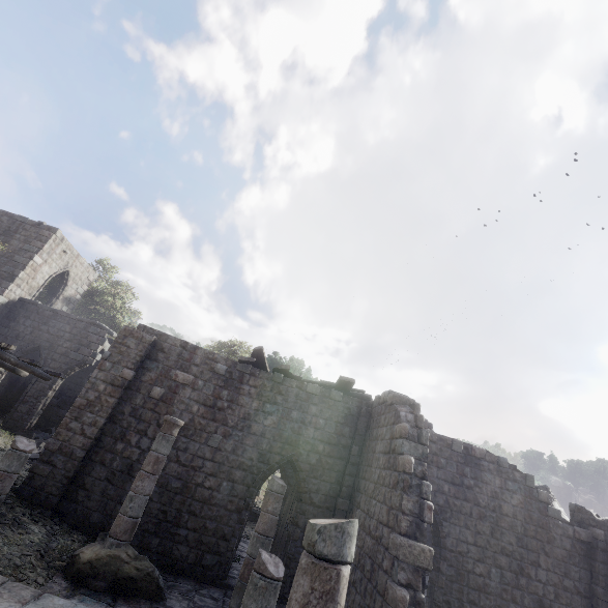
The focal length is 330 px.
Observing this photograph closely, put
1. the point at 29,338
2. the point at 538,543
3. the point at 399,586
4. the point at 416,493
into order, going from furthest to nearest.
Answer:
the point at 29,338 > the point at 538,543 > the point at 416,493 > the point at 399,586

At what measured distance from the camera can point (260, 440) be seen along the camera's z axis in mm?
12632

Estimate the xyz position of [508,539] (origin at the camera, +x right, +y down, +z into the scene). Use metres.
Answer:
(7.53, 8.68, 12.27)

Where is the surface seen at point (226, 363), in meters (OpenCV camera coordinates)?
(-3.15, 2.43, 13.66)

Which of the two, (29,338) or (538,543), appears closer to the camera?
(538,543)

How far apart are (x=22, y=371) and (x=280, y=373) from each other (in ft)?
34.0

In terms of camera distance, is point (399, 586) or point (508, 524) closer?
point (399, 586)

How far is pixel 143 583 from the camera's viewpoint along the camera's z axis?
27.7 ft

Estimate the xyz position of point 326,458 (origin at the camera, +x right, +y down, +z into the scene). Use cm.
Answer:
(87, 584, 1263)

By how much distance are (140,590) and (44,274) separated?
20.2 meters

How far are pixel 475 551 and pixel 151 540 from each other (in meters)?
11.2

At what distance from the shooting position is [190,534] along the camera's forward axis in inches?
440

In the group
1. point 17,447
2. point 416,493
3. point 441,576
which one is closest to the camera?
point 416,493

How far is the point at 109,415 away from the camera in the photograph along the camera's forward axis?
477 inches

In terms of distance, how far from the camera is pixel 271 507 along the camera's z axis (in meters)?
9.16

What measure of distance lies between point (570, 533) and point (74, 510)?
17.7m

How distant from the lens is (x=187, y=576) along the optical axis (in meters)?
10.7

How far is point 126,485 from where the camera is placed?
11491mm

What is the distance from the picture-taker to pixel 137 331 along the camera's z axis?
1319 cm

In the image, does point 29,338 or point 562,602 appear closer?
point 562,602

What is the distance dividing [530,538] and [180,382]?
14.4 metres

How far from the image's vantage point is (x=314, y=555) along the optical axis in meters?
3.19

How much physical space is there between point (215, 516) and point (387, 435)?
21.3 ft
